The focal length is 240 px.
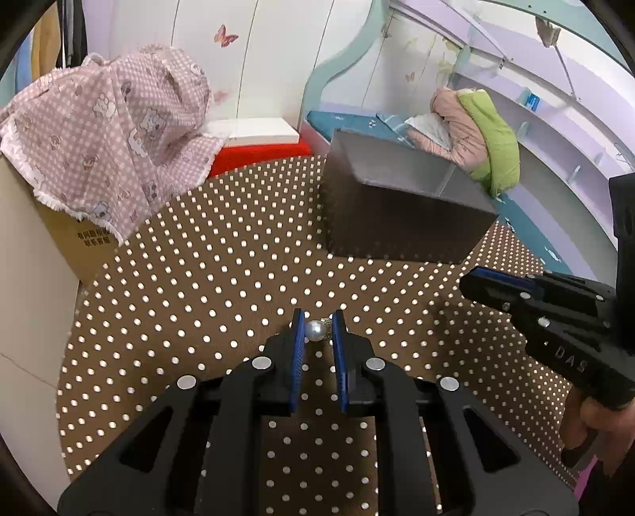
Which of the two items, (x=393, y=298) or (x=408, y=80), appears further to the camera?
(x=408, y=80)

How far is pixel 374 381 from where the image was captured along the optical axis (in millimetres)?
71

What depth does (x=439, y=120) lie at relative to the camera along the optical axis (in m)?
1.138

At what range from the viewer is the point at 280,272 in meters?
0.168

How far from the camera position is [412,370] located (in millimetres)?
136

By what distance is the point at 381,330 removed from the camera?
0.153 meters

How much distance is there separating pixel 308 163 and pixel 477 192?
19.3 centimetres

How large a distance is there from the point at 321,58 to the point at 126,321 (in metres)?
1.499

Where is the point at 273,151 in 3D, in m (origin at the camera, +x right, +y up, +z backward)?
(-0.211, 0.500, -1.079)

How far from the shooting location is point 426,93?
1.419 metres

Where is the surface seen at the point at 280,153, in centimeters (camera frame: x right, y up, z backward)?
(-18.0, 49.5, -110.5)

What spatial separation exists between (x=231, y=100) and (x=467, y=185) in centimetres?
132.3

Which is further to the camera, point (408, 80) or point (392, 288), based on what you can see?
point (408, 80)

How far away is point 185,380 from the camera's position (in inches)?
2.50

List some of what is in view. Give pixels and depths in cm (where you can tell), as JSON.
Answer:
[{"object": "pearl earring", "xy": [314, 330], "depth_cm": 12.5}, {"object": "brown polka-dot table", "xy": [222, 278], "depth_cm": 15.4}, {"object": "cardboard box", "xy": [79, 242]}]

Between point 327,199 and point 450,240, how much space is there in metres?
0.112

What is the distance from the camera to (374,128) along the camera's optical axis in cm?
131.1
